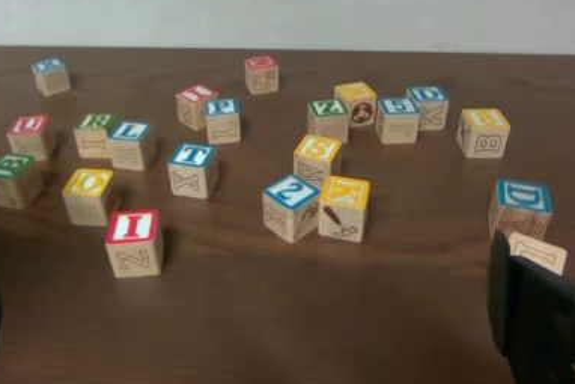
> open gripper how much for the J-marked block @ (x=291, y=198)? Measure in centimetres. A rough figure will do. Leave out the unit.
4
